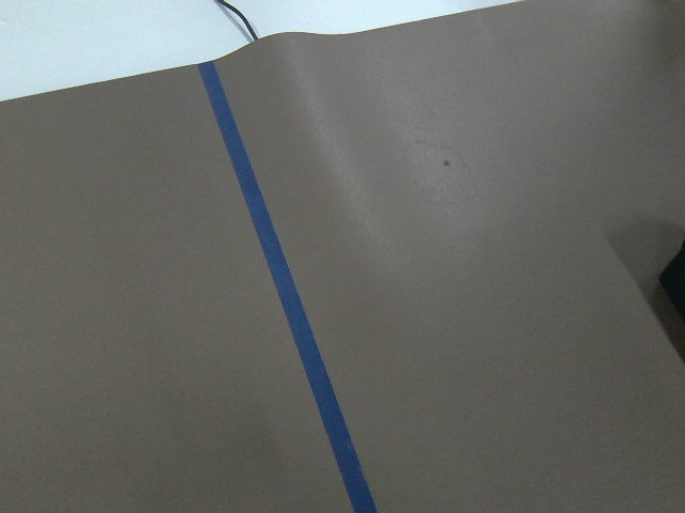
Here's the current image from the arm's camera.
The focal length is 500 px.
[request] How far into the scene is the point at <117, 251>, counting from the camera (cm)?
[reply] 26.3
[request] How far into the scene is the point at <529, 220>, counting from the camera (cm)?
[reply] 29.9
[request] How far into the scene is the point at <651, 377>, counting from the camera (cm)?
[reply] 26.8
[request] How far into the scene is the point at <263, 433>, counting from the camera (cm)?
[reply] 23.6
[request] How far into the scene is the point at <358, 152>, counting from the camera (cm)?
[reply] 30.5
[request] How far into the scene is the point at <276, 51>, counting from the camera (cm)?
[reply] 32.4
